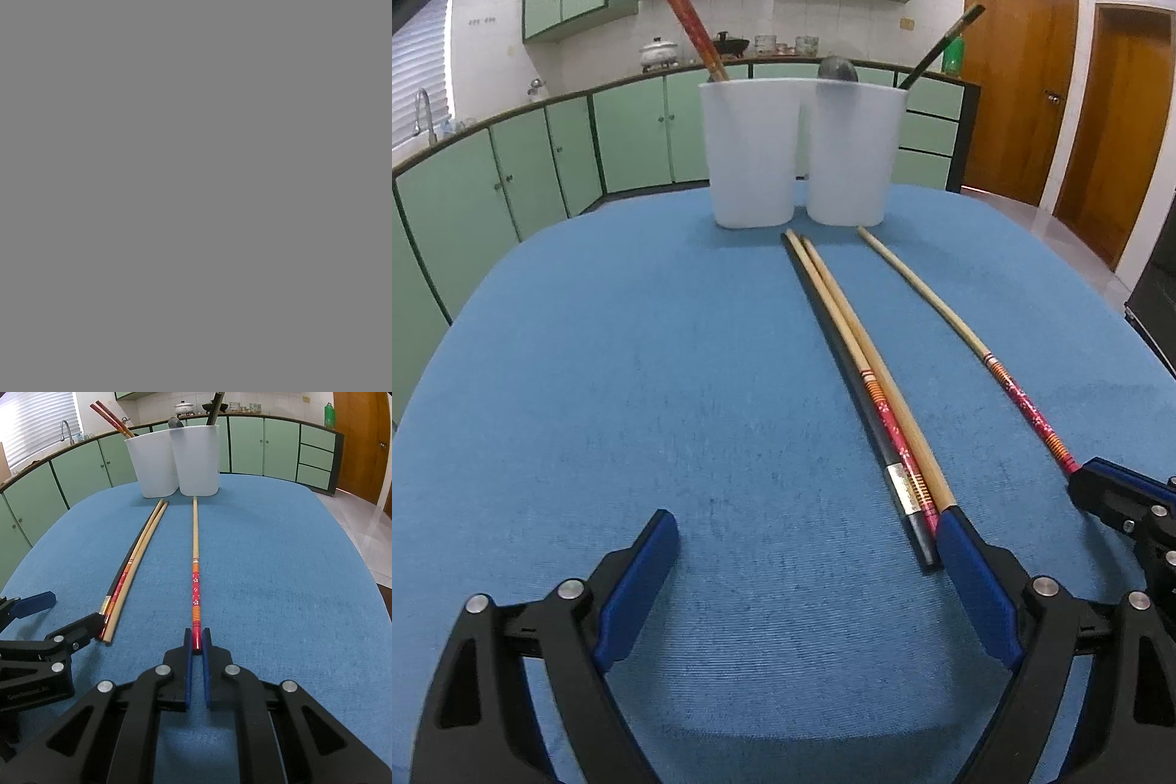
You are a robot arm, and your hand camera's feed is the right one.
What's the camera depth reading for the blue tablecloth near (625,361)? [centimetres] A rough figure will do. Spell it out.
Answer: seventeen centimetres
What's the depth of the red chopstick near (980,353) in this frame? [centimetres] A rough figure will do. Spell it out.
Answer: seventeen centimetres
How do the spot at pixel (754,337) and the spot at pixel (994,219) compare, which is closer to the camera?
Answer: the spot at pixel (754,337)
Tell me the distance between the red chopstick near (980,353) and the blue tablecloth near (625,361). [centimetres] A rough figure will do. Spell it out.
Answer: eighteen centimetres
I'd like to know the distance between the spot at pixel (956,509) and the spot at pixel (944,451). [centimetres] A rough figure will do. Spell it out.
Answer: four centimetres
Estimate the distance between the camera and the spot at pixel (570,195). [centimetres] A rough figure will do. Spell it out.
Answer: one hundred fifty-four centimetres
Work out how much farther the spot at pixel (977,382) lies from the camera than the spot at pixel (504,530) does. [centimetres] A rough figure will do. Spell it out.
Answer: five centimetres
